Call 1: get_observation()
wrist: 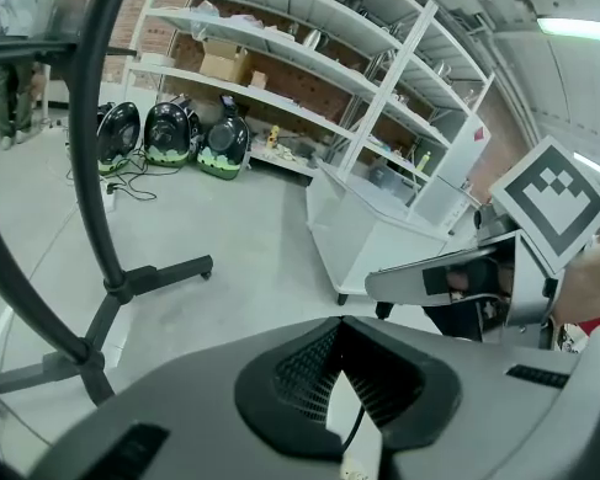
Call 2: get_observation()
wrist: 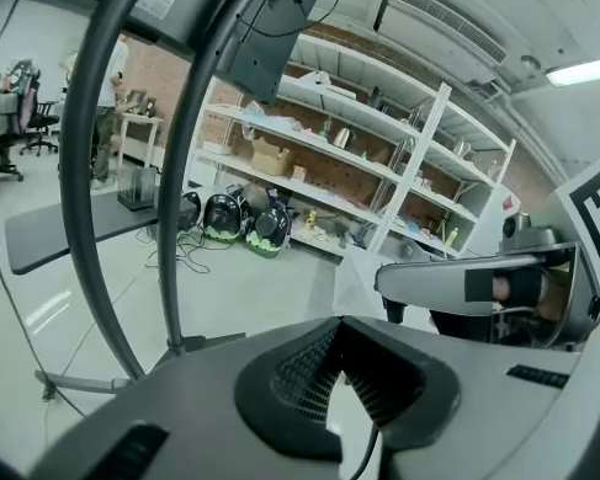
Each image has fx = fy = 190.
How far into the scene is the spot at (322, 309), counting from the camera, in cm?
About 125.5 centimetres
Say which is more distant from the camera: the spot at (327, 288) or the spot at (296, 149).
The spot at (296, 149)
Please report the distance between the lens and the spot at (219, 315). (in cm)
About 97.2 centimetres
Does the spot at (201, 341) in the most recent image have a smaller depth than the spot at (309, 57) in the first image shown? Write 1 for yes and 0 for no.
1
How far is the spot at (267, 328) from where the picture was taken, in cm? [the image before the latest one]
About 61.3 centimetres
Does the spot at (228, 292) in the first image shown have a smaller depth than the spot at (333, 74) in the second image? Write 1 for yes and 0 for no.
1
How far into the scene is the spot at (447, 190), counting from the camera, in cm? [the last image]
About 190.8 centimetres
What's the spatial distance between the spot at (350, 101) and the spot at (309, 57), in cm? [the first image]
About 85.7 centimetres
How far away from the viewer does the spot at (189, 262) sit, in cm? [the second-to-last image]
About 56.1 centimetres
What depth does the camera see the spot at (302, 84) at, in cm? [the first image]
About 159.4 centimetres
